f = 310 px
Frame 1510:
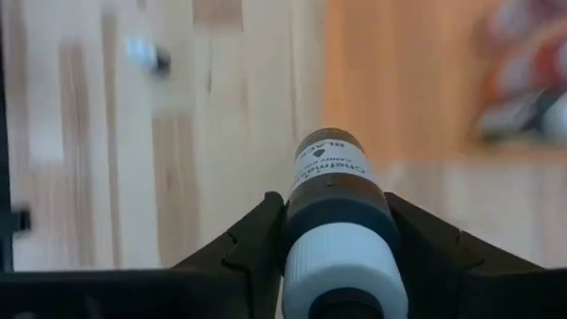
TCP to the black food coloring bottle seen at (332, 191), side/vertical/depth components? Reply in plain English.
Expressed in the hand's own frame, the displacement to the black food coloring bottle seen at (332, 191) is 3 millimetres left, 18 millimetres up and 26 millimetres back.
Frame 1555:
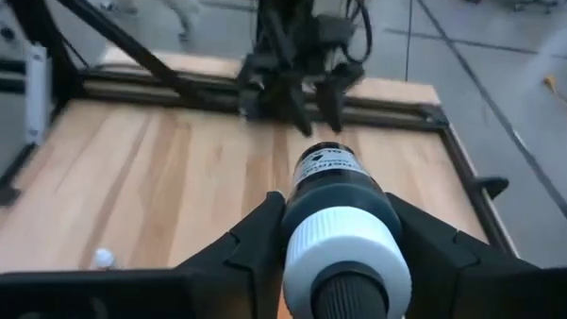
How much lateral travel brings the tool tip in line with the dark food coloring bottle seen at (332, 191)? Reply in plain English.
Relative to the jaws, the side-to-side position of the dark food coloring bottle seen at (332, 191) is 3 millimetres left.
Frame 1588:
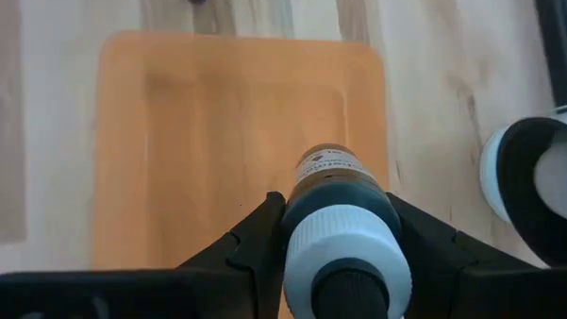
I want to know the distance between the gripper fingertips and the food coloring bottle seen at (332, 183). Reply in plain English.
The food coloring bottle seen at (332, 183) is located 30 millimetres from the end effector's fingertips.
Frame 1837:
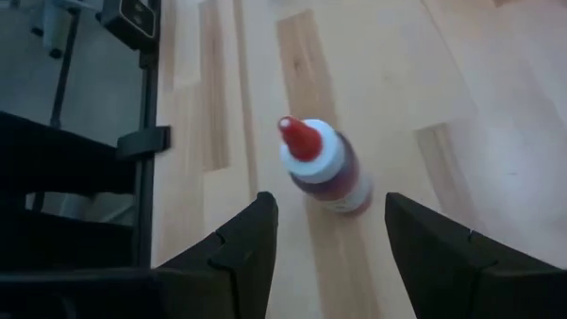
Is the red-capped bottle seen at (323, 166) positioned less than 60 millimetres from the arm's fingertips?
Yes
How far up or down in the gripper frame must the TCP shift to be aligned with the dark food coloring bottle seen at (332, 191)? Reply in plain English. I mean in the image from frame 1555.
The vertical component of the dark food coloring bottle seen at (332, 191)'s offset from the gripper axis, in the wrist image, is 17 millimetres up.
